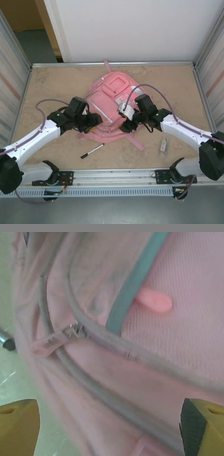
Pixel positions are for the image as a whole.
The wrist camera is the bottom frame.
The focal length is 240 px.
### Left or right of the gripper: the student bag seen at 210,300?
right

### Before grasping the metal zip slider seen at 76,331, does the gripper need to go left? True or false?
true

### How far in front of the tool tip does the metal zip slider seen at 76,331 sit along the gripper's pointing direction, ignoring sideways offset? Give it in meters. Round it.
roughly 0.07m

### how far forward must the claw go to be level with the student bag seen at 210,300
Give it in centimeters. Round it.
roughly 8cm

